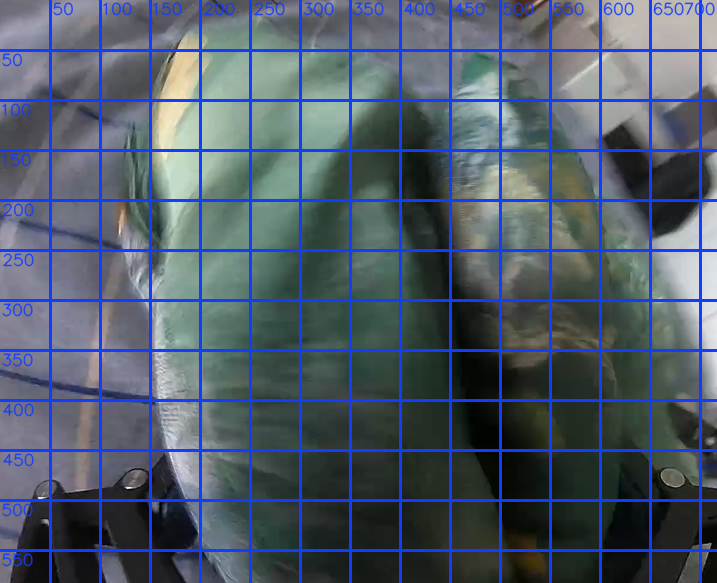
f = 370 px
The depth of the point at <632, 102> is 116 cm.
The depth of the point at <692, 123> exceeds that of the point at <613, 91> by 24 cm.
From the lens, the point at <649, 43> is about 115 cm away.
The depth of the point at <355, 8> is 31 cm.
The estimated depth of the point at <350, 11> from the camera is 30 cm.
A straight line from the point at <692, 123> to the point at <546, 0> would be 129 cm long.
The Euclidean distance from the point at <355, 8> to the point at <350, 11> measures 2 cm.
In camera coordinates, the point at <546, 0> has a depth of 112 cm.
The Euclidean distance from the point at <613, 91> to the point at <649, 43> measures 65 cm.
